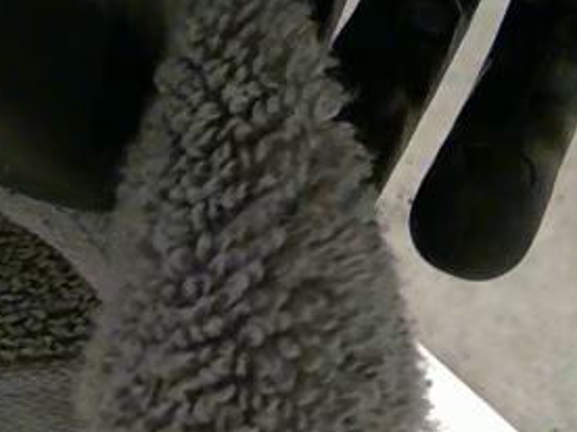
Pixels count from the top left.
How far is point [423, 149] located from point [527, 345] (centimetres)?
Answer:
16.0 cm.
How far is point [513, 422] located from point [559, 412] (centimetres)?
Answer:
3.3 cm.
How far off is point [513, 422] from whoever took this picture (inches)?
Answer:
24.2 in.
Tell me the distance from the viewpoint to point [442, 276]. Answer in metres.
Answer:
0.623 m.
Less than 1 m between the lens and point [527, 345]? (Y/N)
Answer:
Y.
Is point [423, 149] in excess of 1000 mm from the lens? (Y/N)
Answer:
N.
